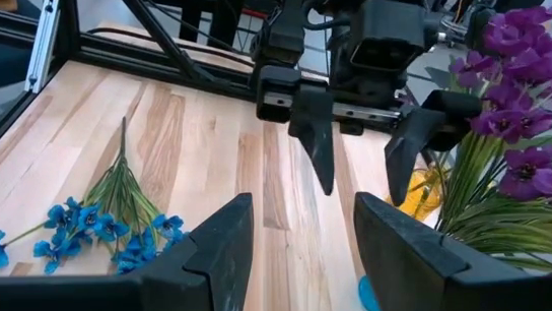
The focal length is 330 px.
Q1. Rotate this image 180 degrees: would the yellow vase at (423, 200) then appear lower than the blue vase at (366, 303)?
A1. yes

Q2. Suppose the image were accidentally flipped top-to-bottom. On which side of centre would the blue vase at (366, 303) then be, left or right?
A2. right

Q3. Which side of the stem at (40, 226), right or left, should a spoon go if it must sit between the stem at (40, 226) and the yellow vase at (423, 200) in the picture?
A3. right

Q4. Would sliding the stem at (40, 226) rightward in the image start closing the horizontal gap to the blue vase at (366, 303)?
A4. yes

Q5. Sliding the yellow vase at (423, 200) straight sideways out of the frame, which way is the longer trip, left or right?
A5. left

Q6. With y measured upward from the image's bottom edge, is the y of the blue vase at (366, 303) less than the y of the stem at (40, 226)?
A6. yes

